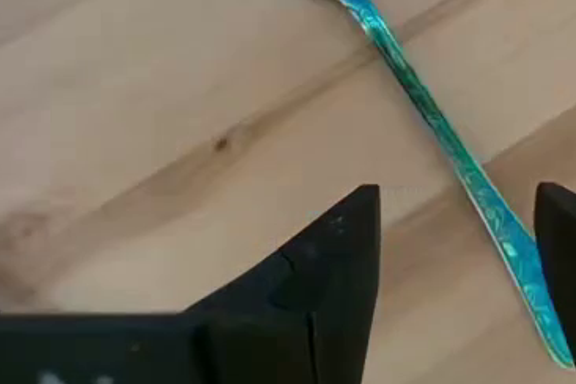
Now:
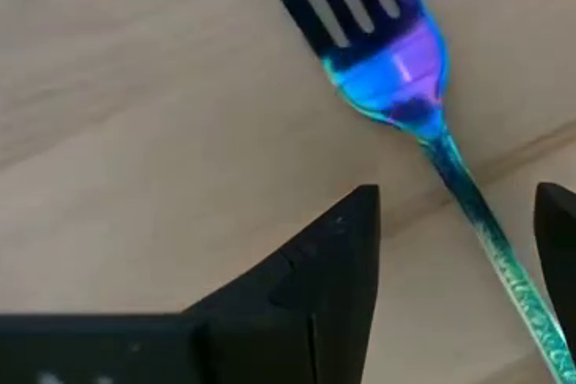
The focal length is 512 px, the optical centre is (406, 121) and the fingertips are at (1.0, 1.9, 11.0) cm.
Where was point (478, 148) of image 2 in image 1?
[396, 12]
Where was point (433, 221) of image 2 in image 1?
[360, 76]
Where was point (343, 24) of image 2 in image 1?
out of view
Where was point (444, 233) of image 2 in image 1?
[371, 88]
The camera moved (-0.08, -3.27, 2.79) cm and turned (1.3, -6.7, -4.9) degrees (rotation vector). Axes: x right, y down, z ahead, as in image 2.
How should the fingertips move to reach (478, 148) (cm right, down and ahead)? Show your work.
Same point in image 1: (396, 12)
Lens distortion: small
With the camera's turn undone = (396, 12) rotated by (-1.3, 6.7, 4.9) degrees = (465, 26)
Parallax in y = 26 - 148 = -122 px
Pixels from centre = 26 - 121 = -95 px
Depth = (focal length * move down - pixels from centre * move ahead) / parallax = (512 * (-3.27) - (-95) * 2.79) / (-122) = (-1674.24 - (-265.05)) / (-122) = -1409.19 / (-122) = 11.6 cm
Right of the camera = (x - centre x) * depth / focal length = (478 - 406) * 11.6 / 512 = 1.6 cm
Down from the camera = (y - centre y) * depth / focal length = (148 - 121) * 11.6 / 512 = 0.6 cm
From the fingertips = (right, down, depth) - fingertips = (1.6, 0.6, 11.6) - (1.0, 1.9, 11.0) = (0.6, -1.3, 0.6) cm
Between the fingers? maybe
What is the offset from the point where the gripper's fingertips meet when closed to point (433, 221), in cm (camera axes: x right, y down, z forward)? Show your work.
Same point in image 1: (360, 76)
Lens distortion: small
With the camera's turn undone = (360, 76) rotated by (-1.3, 6.7, 4.9) degrees = (423, 87)
Parallax in y = 87 - 221 = -134 px
Pixels from centre = 87 - 121 = -34 px
Depth = (focal length * move down - pixels from centre * move ahead) / parallax = (512 * (-3.27) - (-34) * 2.79) / (-134) = (-1674.24 - (-94.86)) / (-134) = -1579.38 / (-134) = 11.8 cm
Right of the camera = (x - centre x) * depth / focal length = (433 - 406) * 11.8 / 512 = 0.6 cm
Down from the camera = (y - centre y) * depth / focal length = (221 - 121) * 11.8 / 512 = 2.3 cm
From the fingertips = (right, down, depth) - fingertips = (0.6, 2.3, 11.8) - (1.0, 1.9, 11.0) = (-0.4, 0.4, 0.8) cm
Between the fingers? maybe
